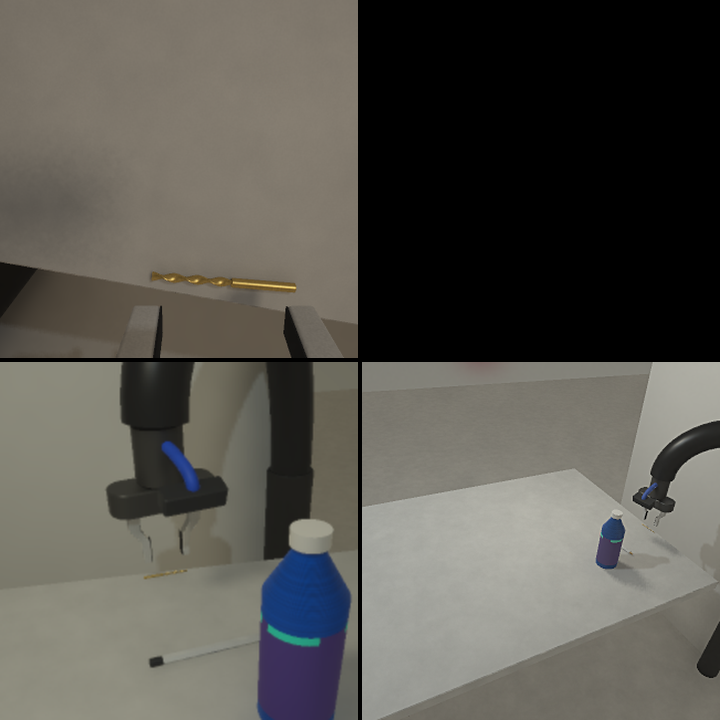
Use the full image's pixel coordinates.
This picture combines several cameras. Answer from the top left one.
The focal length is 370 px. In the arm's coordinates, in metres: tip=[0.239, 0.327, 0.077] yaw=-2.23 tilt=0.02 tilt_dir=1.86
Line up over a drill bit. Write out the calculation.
Drill bit: at (228, 282)
Where the gripper would land: (218, 268)
Gap right in the picture ~ 0.004 m
Gap up in the picture ~ -0.005 m
Picture right, in the arm's axes = (cos(yaw), sin(yaw)) = (cos(-2.23), sin(-2.23)) = (-0.612, -0.790)
Picture up, in the arm's axes = (-sin(yaw), cos(yaw)) = (0.790, -0.612)
Move = gap right * picture right + gap up * picture up = 0.004 * (-0.612, -0.790) + (-0.005) * (0.790, -0.612) = (-0.006, 0.000) m
New position = tip + move = (0.239, 0.327) + (-0.006, 0.000) = (0.233, 0.327) m
Distance to move = sqrt((-0.006)**2 + 0.000**2) = 0.006 m
Already lined up (within 0.02 m)? 0.006 < 0.02, so yes
